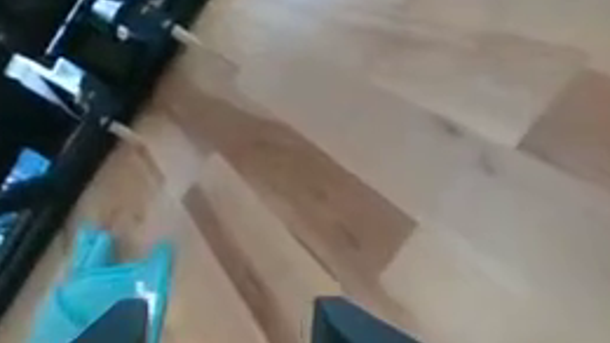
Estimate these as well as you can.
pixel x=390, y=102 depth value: 40.5 centimeters
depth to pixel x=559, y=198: 29.1 centimeters
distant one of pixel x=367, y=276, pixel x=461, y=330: Pixel x=367, y=276
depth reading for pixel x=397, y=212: 35.3 centimeters
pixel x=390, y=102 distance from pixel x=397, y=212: 7.5 centimeters
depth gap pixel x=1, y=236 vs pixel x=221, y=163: 32.0 centimeters
